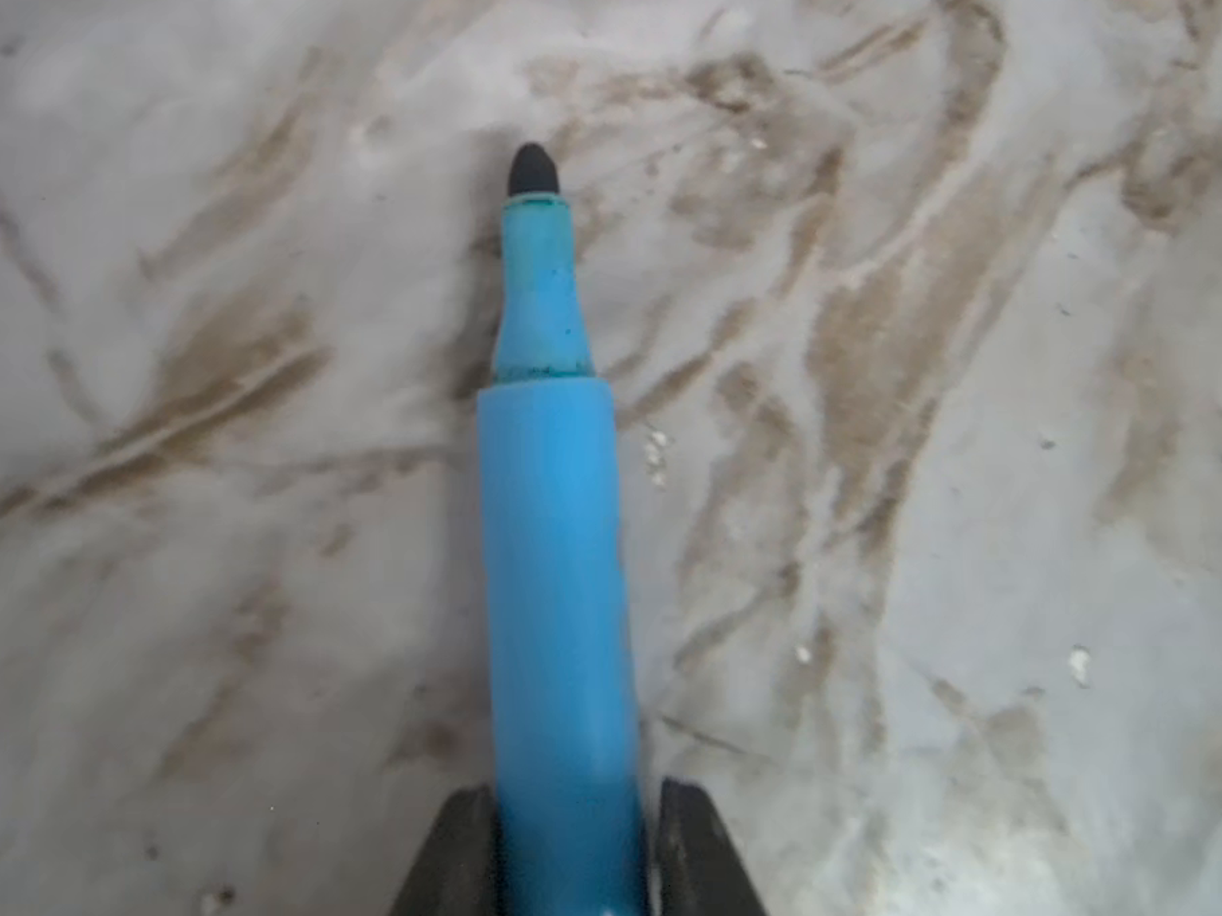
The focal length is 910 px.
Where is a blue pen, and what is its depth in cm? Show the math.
Location: (575, 899)
Edges: (489, 626), (625, 618)
Size in the image = √((625 - 489)² + (626 - 618)²) = 136 px
Physical size ≈ 1.4 cm
Depth = focal length · physical size / size in the image = 910 · 1.4 / 136 = 9.4 cm
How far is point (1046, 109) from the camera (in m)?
0.125
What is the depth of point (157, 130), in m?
0.103
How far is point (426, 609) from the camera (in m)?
0.101
